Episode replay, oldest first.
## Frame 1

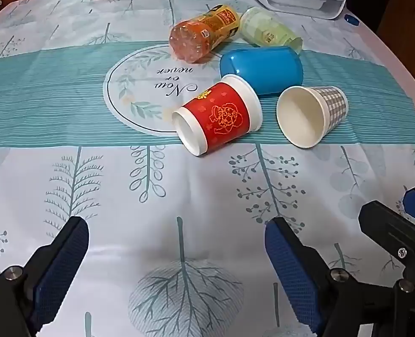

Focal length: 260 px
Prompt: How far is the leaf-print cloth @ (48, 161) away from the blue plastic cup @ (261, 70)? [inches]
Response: 11.1

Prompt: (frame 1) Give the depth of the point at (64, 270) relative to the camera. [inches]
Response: 3.2

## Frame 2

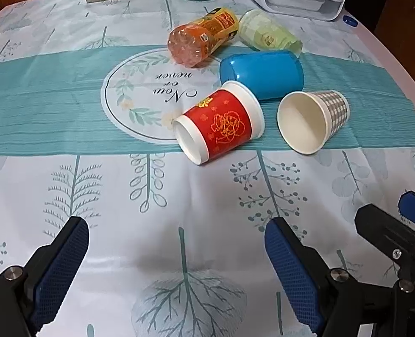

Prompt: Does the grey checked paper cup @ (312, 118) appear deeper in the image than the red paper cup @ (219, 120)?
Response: yes

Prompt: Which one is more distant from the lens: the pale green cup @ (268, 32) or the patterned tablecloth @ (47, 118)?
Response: pale green cup

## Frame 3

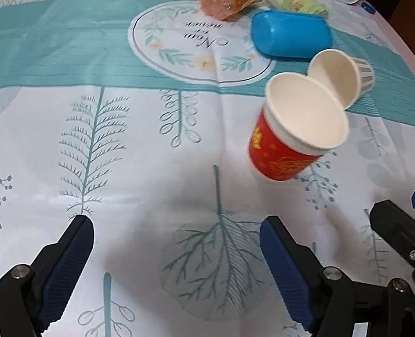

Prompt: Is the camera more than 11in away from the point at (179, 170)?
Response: no

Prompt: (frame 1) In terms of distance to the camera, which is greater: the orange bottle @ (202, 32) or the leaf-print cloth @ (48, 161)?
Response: orange bottle

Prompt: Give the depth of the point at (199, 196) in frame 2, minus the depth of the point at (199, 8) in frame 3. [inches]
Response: -3.5

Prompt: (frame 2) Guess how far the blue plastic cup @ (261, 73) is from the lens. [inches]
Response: 12.1

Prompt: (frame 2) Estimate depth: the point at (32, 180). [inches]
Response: 9.5

